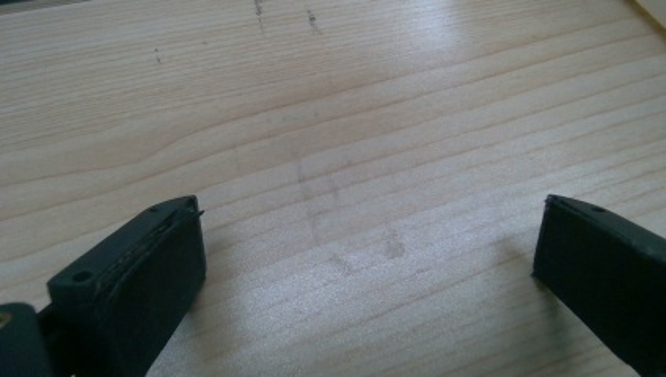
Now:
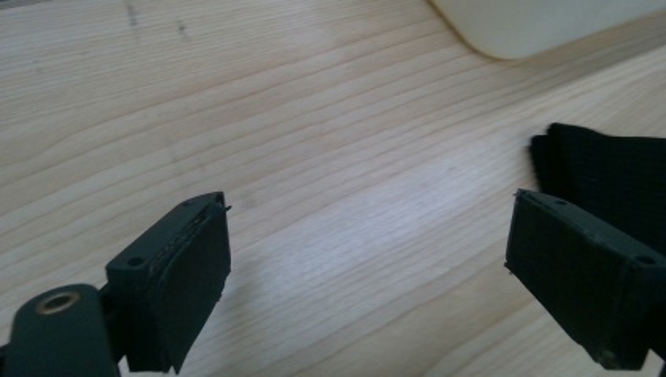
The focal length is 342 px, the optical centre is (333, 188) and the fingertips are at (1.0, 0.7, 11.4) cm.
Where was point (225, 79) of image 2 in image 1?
[363, 81]
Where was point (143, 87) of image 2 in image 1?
[268, 84]
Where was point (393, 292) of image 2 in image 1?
out of view
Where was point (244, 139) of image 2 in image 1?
[388, 159]
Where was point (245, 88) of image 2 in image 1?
[388, 94]
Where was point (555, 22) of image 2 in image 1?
out of view
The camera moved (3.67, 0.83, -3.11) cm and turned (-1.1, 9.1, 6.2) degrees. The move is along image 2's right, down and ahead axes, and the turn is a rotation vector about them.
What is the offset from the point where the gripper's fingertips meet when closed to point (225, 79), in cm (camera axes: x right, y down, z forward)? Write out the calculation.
Same point in image 1: (363, 81)
Lens distortion: small
Corrected for the turn = (363, 81) rotated by (1.1, -9.1, -6.2) degrees = (296, 74)
Disparity in x = 296 - 225 = 71 px
Pixels from centre = 296 - 333 = -37 px
Depth = (focal length × move right - pixels from centre × move ahead) / disparity = (342 × 3.67 - (-37) × (-3.11)) / 71 = (1255.14 - 115.07) / 71 = 1140.07 / 71 = 16.1 cm
Right of the camera = (x - centre x) × depth / focal length = (225 - 333) × 16.1 / 342 = -5.1 cm
Down from the camera = (y - centre y) × depth / focal length = (79 - 188) × 16.1 / 342 = -5.1 cm
From the fingertips = (right, down, depth) - fingertips = (-5.1, -5.1, 16.1) - (1.0, 0.7, 11.4) = (-6.1, -5.8, 4.7) cm
Between the fingers? no
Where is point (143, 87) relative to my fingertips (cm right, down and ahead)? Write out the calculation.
Same point in image 1: (268, 84)
Lens distortion: small
Corrected for the turn = (268, 84) rotated by (1.1, -9.1, -6.2) degrees = (197, 83)
Disparity in x = 197 - 143 = 54 px
Pixels from centre = 197 - 333 = -136 px
Depth = (focal length × move right - pixels from centre × move ahead) / disparity = (342 × 3.67 - (-136) × (-3.11)) / 54 = (1255.14 - 422.96) / 54 = 832.18 / 54 = 15.4 cm
Right of the camera ≈ -8.6 cm
Down from the camera ≈ -4.7 cm
From the fingertips = (right, down, depth) - fingertips = (-8.6, -4.7, 15.4) - (1.0, 0.7, 11.4) = (-9.6, -5.4, 4.0) cm
Between the fingers? no
